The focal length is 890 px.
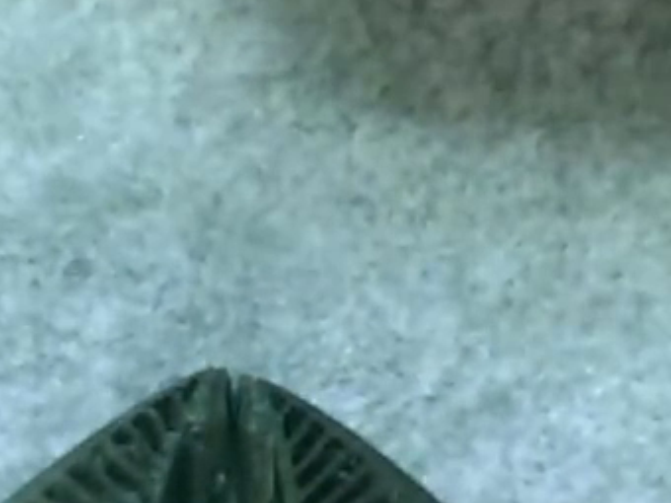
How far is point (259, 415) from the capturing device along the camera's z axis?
0.359ft

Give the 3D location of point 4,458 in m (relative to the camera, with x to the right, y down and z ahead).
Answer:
(-0.046, 0.029, 0.124)

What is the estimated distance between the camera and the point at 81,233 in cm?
12.1

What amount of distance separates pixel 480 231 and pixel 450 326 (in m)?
0.013

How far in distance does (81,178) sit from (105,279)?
0.047 ft

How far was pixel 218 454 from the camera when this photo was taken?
0.365 ft

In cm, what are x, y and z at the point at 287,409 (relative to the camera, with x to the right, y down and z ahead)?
(-0.6, 2.0, 11.1)

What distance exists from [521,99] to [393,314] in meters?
0.033

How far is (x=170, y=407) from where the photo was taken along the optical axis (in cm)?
11.0

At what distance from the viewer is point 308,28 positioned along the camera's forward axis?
0.117 metres

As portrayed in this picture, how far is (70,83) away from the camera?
0.120m

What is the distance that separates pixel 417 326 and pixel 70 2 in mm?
64

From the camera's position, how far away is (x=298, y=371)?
120 mm

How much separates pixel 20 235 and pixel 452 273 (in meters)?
0.059

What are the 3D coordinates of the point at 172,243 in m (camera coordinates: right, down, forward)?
(-0.022, -0.001, 0.120)

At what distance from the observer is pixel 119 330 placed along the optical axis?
0.122m

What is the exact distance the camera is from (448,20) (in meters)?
0.116
